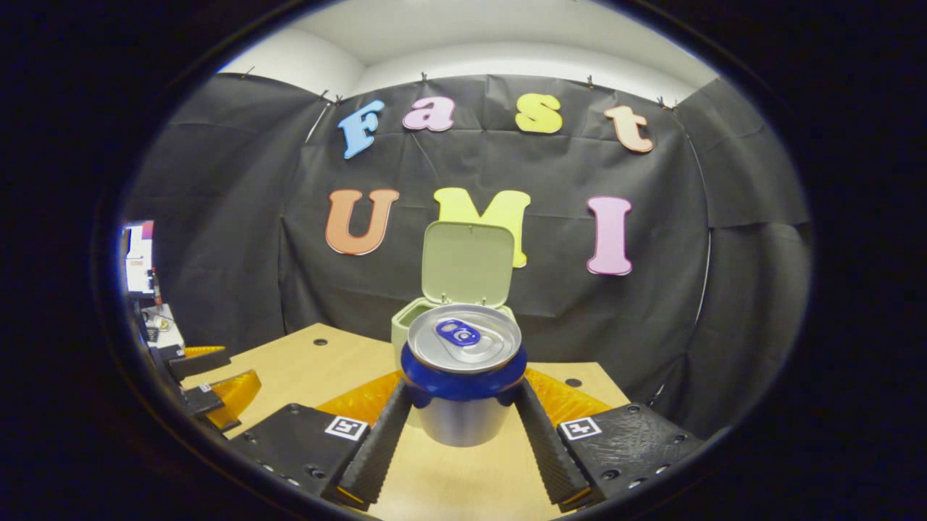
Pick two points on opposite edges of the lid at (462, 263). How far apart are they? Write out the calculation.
Physical size: about 19.1 cm
Endpoints: (422, 260), (511, 267)
Apparent size = sqrt((511 - 422)^2 + (267 - 260)^2) = 89 px
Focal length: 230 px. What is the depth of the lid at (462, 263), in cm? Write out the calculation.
Distance from the camera = focal length * physical size / apparent size = 230 * 19.1 / 89 = 49.4 cm
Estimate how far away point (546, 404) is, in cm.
8.7
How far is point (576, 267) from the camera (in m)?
0.713
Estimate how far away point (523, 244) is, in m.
0.767
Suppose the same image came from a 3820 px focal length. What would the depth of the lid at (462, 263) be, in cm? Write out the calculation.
Distance from the camera = focal length * physical size / apparent size = 3820 * 19.1 / 89 = 819.8 cm
